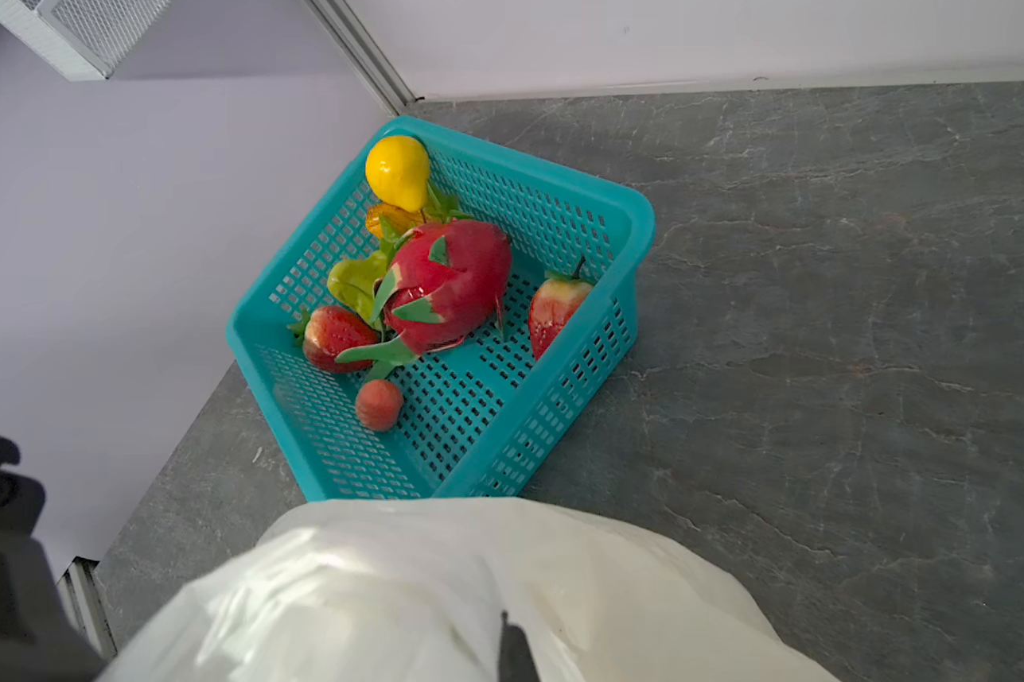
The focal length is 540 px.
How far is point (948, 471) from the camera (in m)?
0.266
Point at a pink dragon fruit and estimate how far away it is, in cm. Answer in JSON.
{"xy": [453, 281], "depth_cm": 41.6}
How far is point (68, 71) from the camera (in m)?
0.505
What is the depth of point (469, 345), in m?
0.478
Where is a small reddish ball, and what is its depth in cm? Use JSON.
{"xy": [379, 404], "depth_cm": 46.2}
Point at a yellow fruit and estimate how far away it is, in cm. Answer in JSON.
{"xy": [395, 170], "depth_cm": 48.2}
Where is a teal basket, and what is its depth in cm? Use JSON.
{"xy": [633, 224], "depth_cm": 30.7}
